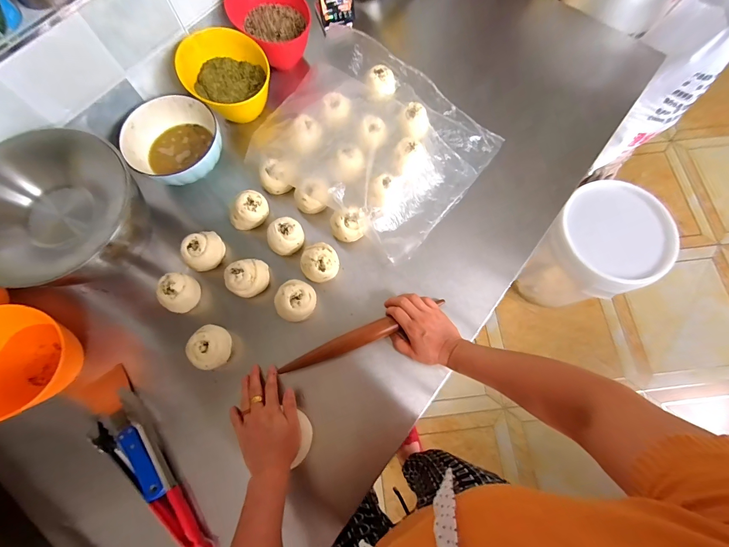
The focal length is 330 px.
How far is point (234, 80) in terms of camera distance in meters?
0.665

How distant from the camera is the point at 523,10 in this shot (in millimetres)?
882

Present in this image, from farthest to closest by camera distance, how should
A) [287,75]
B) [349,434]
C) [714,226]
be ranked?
[714,226]
[349,434]
[287,75]

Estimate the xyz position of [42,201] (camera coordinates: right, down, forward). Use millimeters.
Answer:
(-532, -119, 543)

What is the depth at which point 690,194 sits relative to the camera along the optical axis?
59.00 inches

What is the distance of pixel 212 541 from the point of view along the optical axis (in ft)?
1.613

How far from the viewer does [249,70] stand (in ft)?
2.253

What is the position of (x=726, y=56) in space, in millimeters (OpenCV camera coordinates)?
(852, -512, 773)

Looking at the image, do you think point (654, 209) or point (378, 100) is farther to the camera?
point (654, 209)

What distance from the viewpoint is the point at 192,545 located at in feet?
1.565

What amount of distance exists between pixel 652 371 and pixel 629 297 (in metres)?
0.300

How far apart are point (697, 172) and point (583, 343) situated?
1011 mm

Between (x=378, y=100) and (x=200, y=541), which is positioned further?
(x=378, y=100)

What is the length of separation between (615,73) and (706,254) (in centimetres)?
111.1

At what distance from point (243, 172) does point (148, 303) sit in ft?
1.160

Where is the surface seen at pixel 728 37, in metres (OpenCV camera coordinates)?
(0.807, -0.522, 0.727)

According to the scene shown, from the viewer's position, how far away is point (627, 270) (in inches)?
37.84

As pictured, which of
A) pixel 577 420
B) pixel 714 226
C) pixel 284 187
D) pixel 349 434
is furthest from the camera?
pixel 714 226

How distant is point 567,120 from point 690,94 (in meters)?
0.454

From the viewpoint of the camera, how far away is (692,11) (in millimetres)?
735

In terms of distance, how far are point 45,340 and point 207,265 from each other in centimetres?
29.1

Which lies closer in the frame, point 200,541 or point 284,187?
point 200,541

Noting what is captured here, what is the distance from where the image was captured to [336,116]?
0.656 metres
